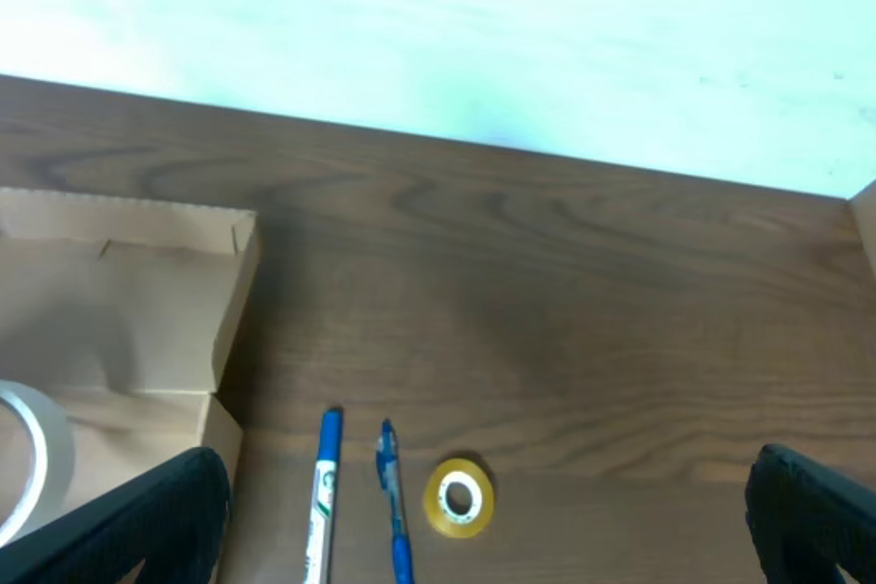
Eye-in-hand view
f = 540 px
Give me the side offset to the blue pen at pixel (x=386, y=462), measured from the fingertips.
Left: 79mm.
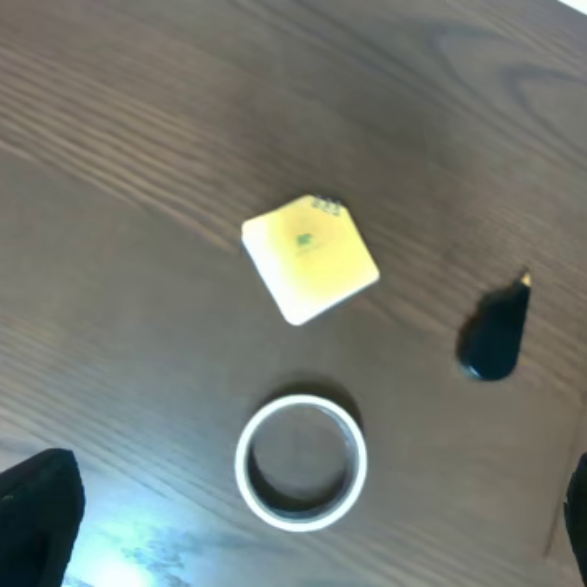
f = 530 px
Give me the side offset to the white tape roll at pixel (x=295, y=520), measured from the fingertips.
Left: 16mm.
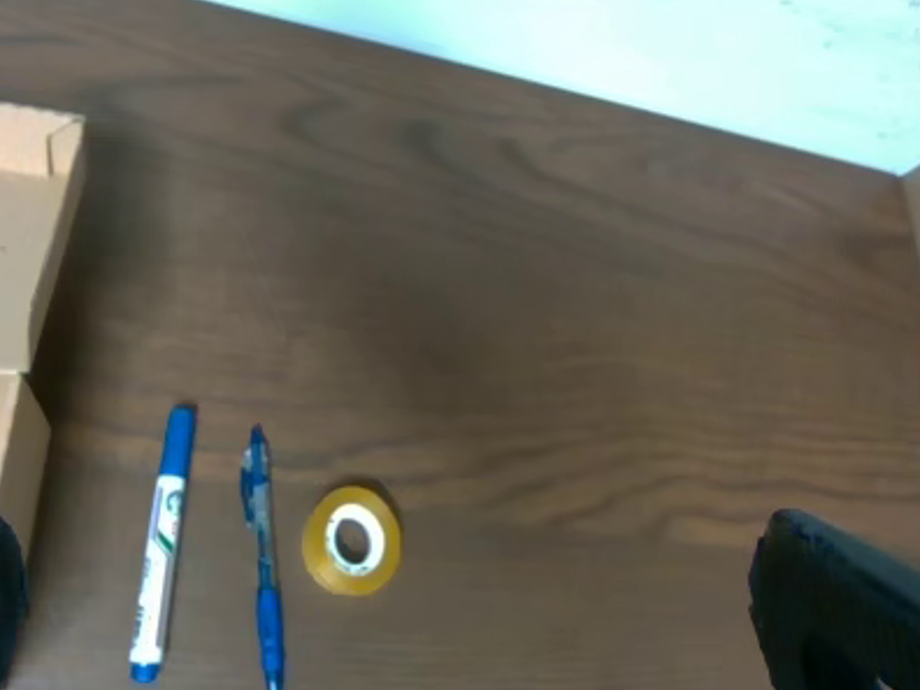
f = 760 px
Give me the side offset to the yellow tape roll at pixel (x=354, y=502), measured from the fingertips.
Left: 17mm.
